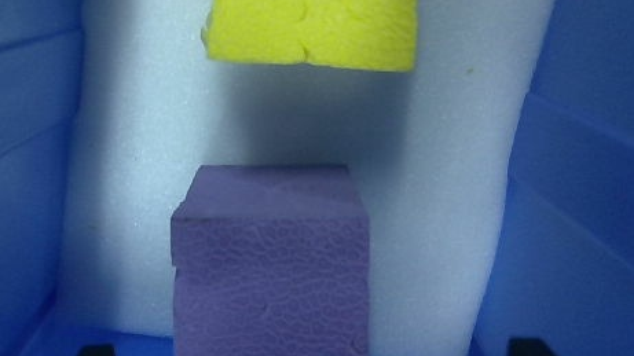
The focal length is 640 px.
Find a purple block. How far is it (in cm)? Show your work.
Location: (270, 241)
Edges: (176, 281), (367, 281)
Size in pixels = 367 - 176 = 191 px
Physical size ≈ 5.6 cm
Depth = focal length * physical size / size in pixels = 640 * 5.6 / 191 = 18.8 cm
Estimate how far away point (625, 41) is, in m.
0.181
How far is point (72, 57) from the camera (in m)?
0.221
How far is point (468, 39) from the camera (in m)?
0.218
